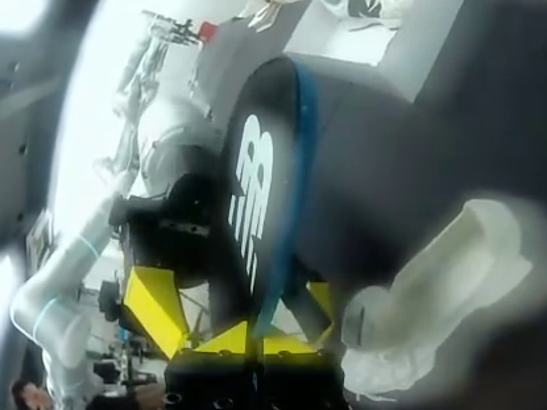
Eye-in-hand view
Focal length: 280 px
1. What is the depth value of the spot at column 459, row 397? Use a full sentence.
From the viewpoint of this photo, the spot at column 459, row 397 is 20.7 cm away.
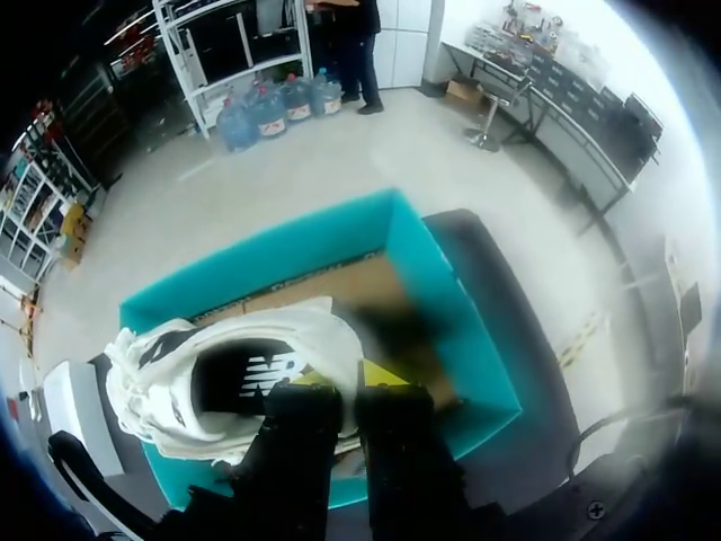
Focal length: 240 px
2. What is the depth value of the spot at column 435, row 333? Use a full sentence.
From the viewpoint of this photo, the spot at column 435, row 333 is 30.9 cm away.
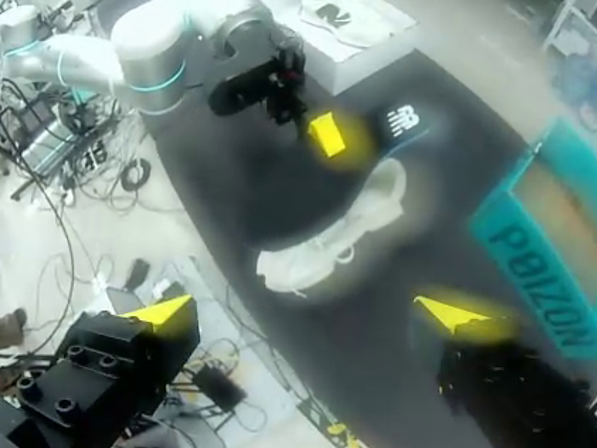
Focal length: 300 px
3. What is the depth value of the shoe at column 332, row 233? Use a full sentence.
From the viewpoint of this photo, the shoe at column 332, row 233 is 43.9 cm away.
